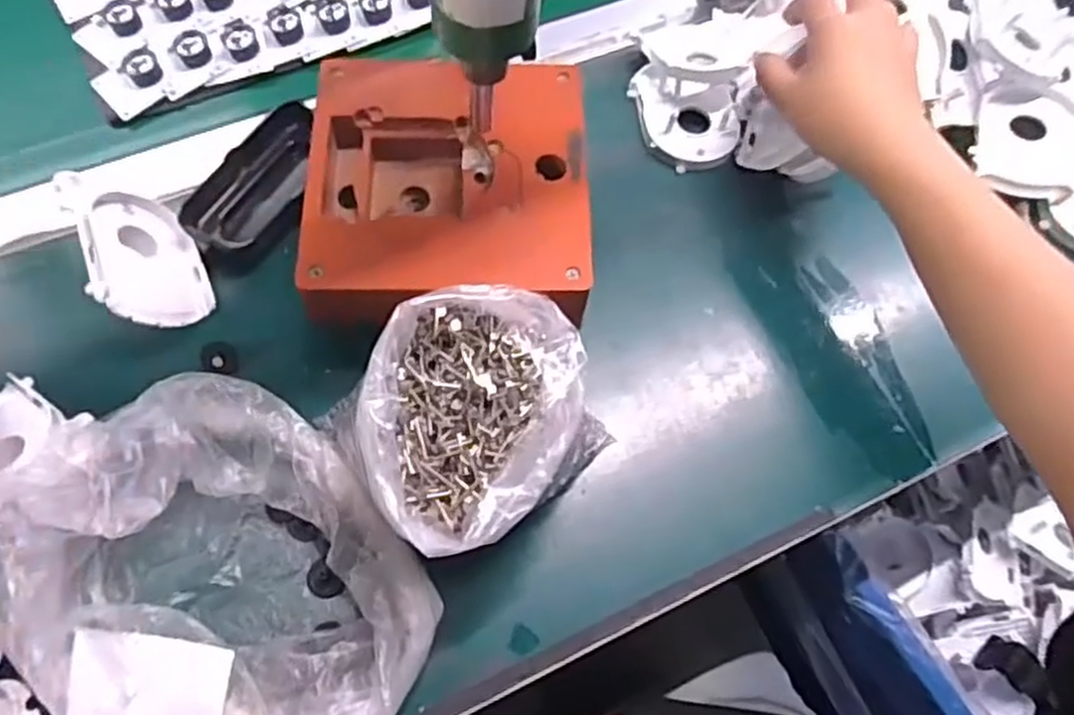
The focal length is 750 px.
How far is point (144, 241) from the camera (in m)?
0.420
